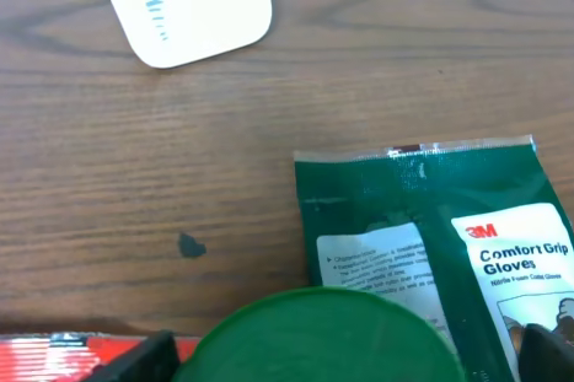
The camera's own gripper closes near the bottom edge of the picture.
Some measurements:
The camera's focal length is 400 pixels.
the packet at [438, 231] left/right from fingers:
46 mm to the right
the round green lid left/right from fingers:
3 mm to the left
